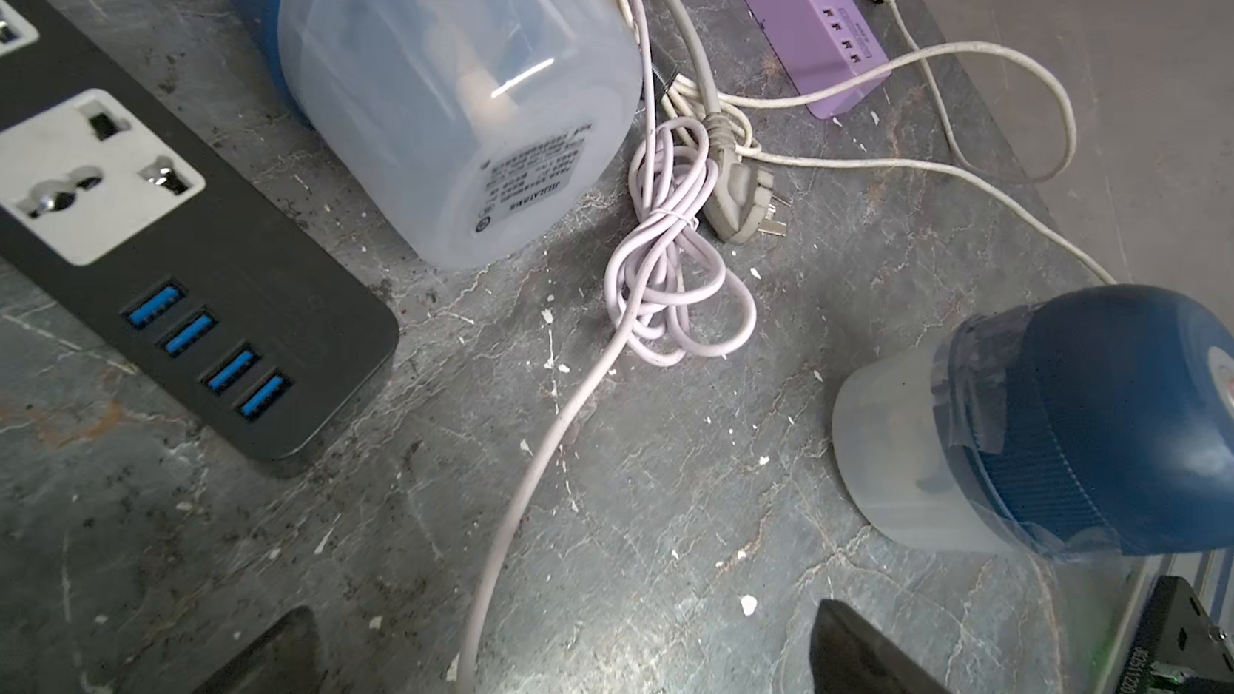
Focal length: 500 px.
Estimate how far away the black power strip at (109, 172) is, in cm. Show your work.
Physical size ≈ 4.9 cm
Edges: (22, 270), (166, 109)
Size in pixels = sqrt((166 - 22)^2 + (270 - 109)^2) = 216 px
Distance = focal length * physical size / size in pixels = 500 * 4.9 / 216 = 11.3 cm
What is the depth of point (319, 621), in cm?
13.5
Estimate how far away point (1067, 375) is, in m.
0.16
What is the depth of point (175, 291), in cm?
12.0
